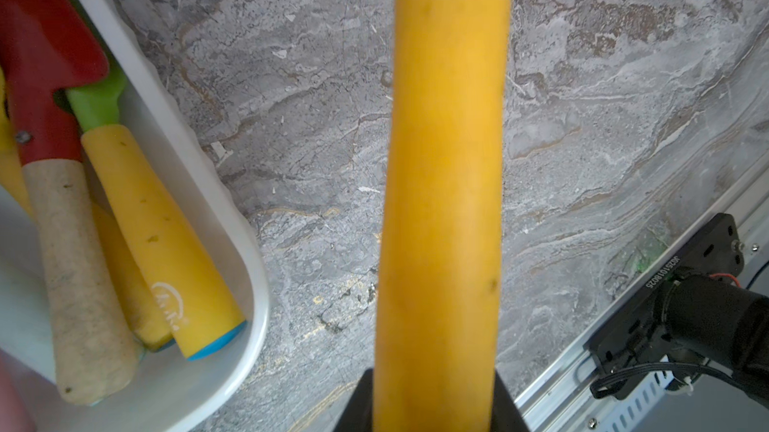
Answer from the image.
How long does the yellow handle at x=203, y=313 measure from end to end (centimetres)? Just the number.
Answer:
9.9
